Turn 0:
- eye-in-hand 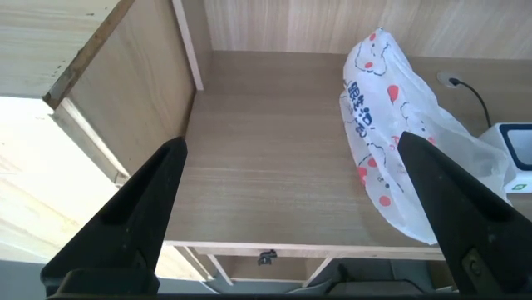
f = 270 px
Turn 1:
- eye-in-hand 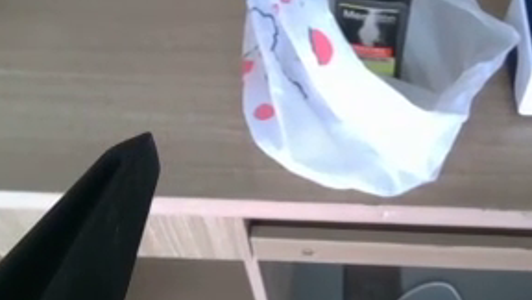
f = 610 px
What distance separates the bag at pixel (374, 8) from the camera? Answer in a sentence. I'd say 49.3 cm.
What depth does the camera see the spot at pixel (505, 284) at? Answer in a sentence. Its depth is about 117.8 cm.
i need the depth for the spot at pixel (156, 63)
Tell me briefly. Depth: 59.8 cm.
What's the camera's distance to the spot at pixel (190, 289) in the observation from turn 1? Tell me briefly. Around 109.4 cm.
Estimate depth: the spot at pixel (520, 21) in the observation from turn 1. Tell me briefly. Looks like 52.9 cm.
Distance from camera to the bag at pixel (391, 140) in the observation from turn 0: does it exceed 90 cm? No.
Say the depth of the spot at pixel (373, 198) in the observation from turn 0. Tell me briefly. About 42.9 cm.
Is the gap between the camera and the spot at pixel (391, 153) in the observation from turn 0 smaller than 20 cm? No.
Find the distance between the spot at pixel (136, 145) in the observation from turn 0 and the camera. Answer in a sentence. The spot at pixel (136, 145) in the observation from turn 0 sits about 39.4 cm away.
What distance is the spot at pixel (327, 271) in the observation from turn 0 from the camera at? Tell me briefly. Close to 106.3 cm.
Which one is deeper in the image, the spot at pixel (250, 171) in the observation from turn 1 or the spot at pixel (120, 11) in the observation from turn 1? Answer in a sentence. The spot at pixel (120, 11) in the observation from turn 1 is the more distant one.
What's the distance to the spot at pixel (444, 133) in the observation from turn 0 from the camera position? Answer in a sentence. It's roughly 50.8 cm from the lens.
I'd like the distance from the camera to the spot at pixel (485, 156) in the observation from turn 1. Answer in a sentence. That's 51.1 cm.
